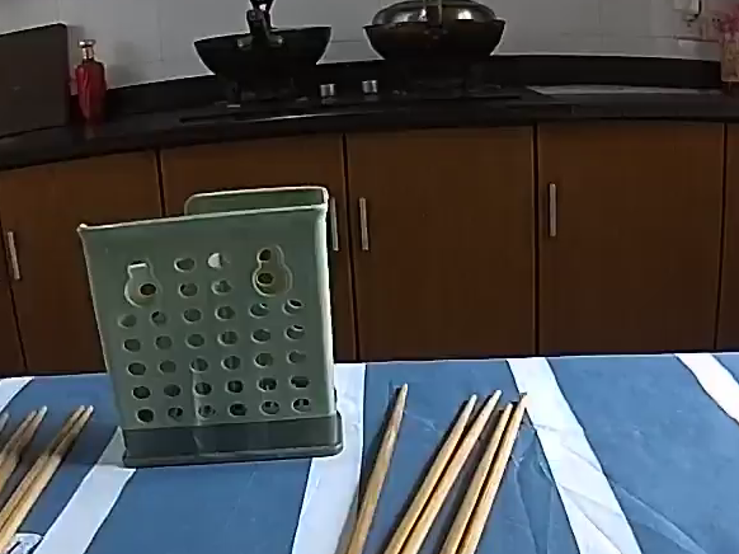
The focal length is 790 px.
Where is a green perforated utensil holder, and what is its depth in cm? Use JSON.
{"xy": [211, 305], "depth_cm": 40.3}
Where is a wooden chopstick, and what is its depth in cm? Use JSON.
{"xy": [380, 465], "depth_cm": 41.6}
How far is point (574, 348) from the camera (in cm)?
162.9
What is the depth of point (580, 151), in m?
1.472
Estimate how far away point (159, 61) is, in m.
1.924
